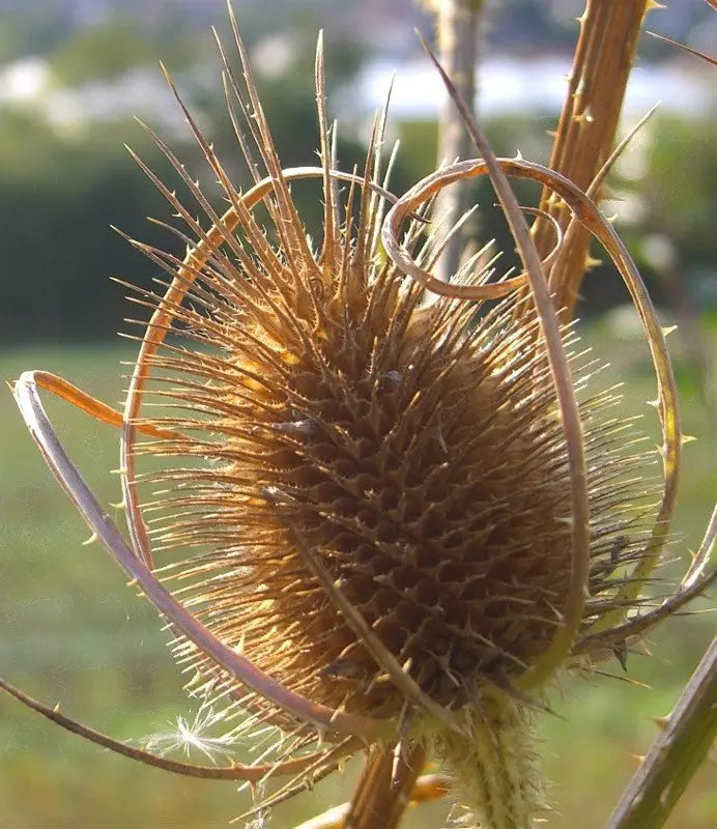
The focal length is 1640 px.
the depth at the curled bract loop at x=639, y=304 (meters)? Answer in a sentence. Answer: I'd estimate 0.188m.
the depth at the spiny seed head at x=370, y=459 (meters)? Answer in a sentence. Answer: I'd estimate 0.183m.
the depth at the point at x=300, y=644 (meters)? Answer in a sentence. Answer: I'd estimate 0.188m.
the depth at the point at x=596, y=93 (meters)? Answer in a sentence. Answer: I'd estimate 0.211m.
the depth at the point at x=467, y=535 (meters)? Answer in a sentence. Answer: I'd estimate 0.183m.
